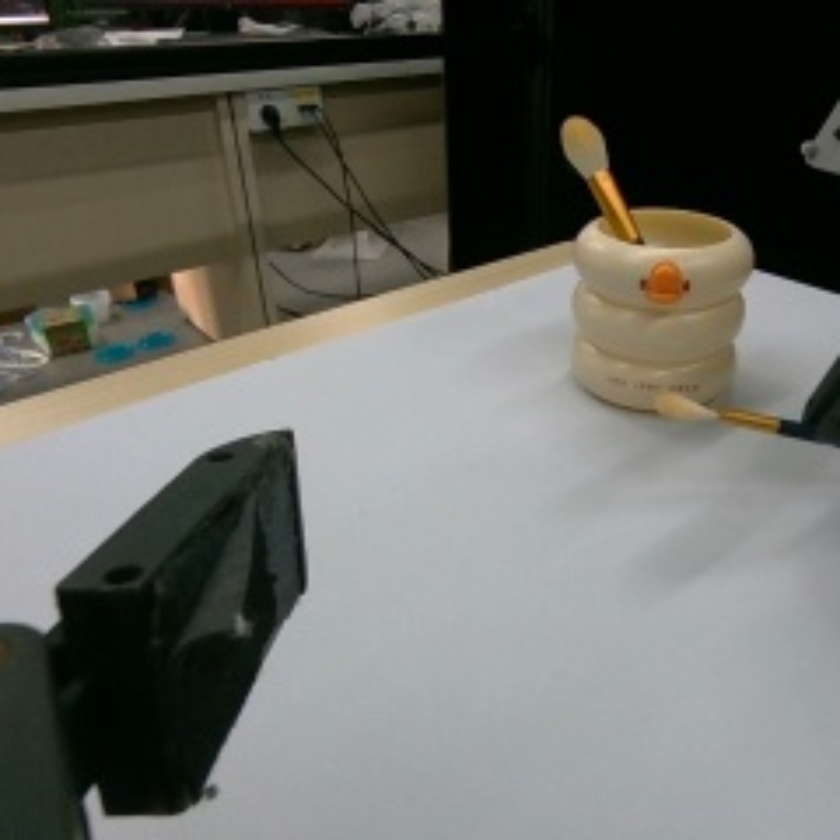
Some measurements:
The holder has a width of 0.097 metres.
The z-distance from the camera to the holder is 0.410 metres.
